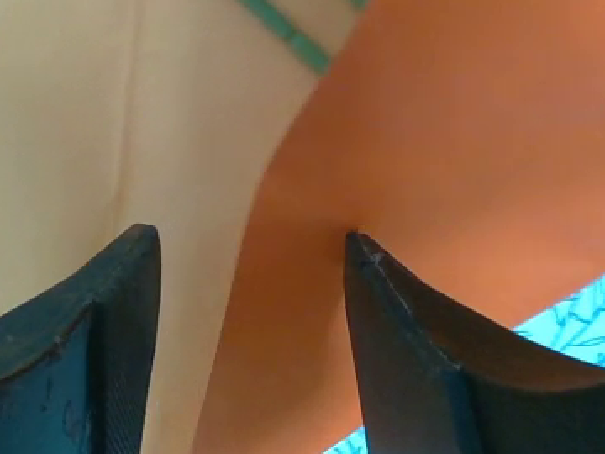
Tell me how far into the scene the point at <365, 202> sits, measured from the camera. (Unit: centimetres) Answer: 16.8 cm
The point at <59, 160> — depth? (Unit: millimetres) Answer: 171 mm
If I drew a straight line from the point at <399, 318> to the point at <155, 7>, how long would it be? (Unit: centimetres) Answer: 10.4 cm
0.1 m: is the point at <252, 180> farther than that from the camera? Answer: yes
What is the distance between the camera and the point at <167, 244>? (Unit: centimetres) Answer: 17.5 cm
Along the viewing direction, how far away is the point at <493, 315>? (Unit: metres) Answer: 0.175 m
